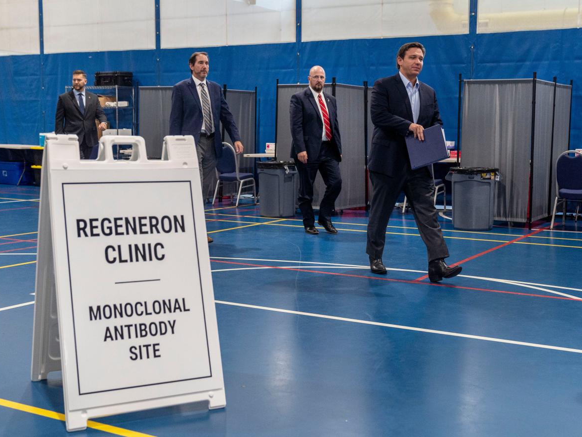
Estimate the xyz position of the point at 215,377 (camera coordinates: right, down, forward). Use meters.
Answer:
(-0.33, 0.70, 3.20)

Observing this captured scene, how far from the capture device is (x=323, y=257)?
280 inches

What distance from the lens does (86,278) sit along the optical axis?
3058 millimetres

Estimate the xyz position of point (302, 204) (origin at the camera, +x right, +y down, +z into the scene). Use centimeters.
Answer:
(14, -16, 872)

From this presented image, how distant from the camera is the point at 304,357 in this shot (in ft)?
12.9

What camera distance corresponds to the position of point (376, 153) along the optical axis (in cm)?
590

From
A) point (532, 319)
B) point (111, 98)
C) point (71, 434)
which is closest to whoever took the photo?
point (71, 434)

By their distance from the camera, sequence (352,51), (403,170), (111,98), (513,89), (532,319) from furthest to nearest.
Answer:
(111,98)
(352,51)
(513,89)
(403,170)
(532,319)

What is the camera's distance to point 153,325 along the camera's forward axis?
3.16m

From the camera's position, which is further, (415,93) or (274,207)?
(274,207)

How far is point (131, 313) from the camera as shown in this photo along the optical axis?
3.13m

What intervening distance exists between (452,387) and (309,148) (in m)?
5.30

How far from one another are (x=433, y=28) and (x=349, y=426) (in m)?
10.2

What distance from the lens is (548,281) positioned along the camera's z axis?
603 cm

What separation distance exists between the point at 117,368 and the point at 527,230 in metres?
7.45

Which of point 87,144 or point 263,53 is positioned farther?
point 263,53

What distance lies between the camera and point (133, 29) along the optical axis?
50.7 ft

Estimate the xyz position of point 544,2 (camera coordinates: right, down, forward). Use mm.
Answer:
(3883, -3302, 11177)

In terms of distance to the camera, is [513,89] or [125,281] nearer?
[125,281]

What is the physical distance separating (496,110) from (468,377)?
6842 millimetres

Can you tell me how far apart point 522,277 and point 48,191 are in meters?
4.36

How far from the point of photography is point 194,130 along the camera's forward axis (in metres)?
7.51

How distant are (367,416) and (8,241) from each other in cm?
613
